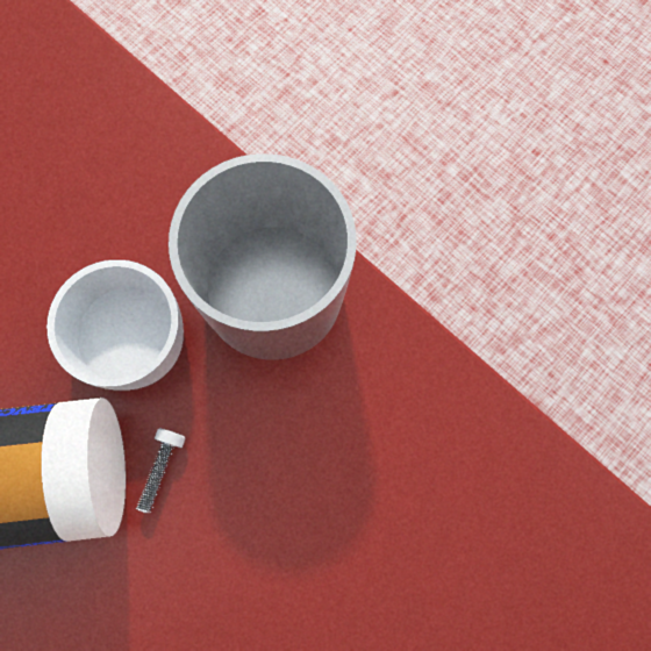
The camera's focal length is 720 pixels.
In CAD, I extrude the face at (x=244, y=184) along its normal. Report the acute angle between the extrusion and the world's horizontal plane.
2 degrees

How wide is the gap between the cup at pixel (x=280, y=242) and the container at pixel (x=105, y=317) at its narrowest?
0.7 centimeters

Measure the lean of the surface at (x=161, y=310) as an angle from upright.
89 degrees

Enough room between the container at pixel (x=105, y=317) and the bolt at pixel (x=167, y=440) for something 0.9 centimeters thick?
yep

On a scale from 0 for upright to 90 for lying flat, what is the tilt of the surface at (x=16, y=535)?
32 degrees

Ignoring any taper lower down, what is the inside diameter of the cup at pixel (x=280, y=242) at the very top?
5.8 centimeters

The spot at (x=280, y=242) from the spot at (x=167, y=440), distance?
9.4 centimeters

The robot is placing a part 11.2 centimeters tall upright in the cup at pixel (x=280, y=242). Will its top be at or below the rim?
nope

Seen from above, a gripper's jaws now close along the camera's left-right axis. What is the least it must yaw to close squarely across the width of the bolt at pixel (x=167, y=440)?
14 degrees

